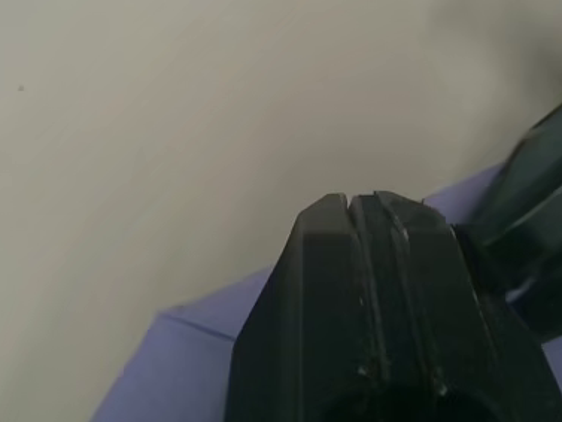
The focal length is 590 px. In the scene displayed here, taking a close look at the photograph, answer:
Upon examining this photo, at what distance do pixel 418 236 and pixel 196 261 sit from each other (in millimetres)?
73

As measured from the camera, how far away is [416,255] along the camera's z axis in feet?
0.221

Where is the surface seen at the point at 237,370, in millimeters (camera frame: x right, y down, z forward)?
(-5, 18, 69)

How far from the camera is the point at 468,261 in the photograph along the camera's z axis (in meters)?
0.068

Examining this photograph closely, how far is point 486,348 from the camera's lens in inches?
2.35

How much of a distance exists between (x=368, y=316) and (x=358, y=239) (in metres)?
0.012

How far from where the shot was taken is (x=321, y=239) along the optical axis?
7.2cm

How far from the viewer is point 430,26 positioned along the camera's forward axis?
153 millimetres

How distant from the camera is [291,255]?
7.3 centimetres

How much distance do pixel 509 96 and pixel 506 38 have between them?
0.018 metres

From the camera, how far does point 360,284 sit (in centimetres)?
6.6

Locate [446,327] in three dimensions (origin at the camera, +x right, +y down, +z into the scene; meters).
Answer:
(0.017, 0.012, 0.060)

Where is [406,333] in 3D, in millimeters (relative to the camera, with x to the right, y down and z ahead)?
(13, 12, 61)

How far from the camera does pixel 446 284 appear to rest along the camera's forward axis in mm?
65

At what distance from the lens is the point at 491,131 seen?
0.137 metres

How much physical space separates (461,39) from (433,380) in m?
0.117
